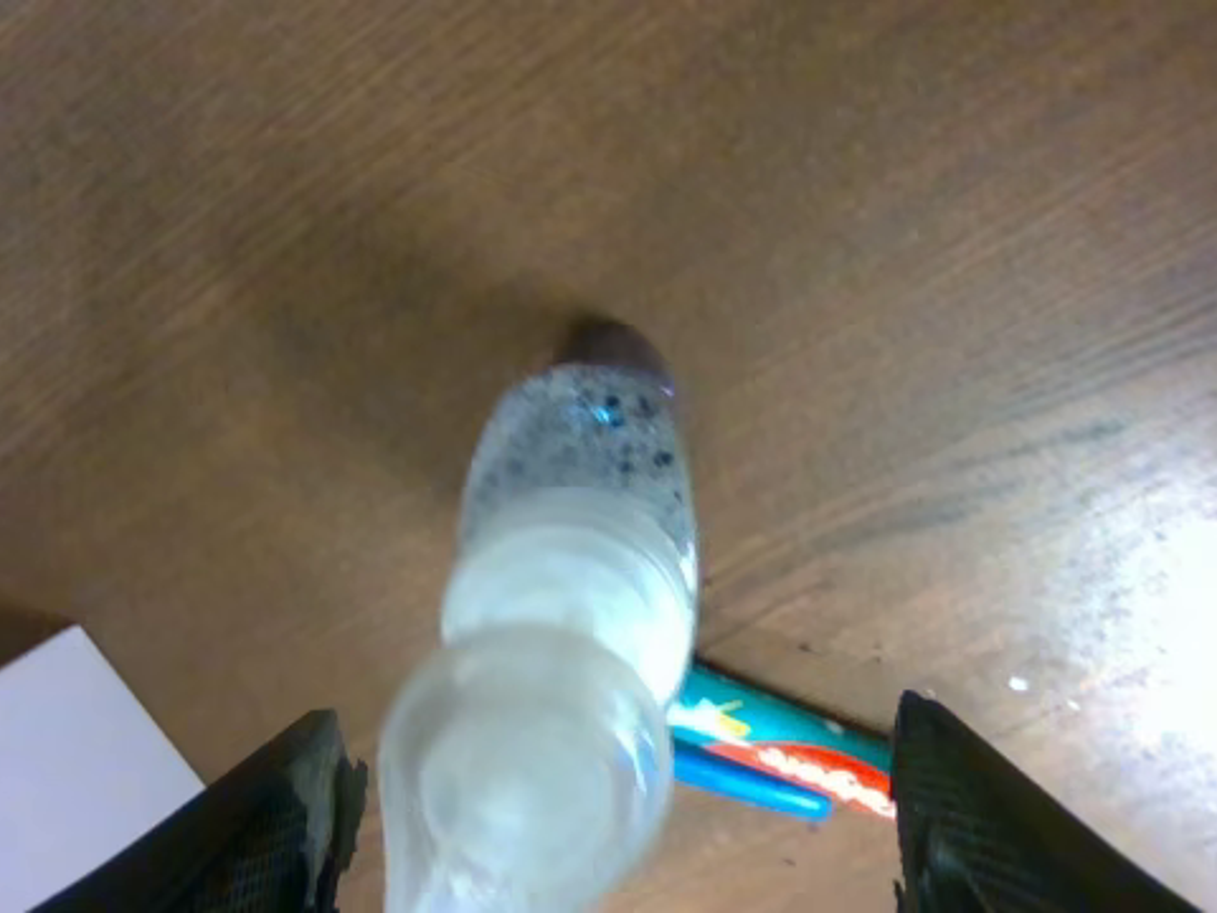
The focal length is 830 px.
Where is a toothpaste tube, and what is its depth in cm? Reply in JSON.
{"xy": [731, 718], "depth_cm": 25.5}
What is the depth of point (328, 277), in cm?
25.3
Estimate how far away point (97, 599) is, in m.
0.284
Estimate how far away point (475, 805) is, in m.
0.099
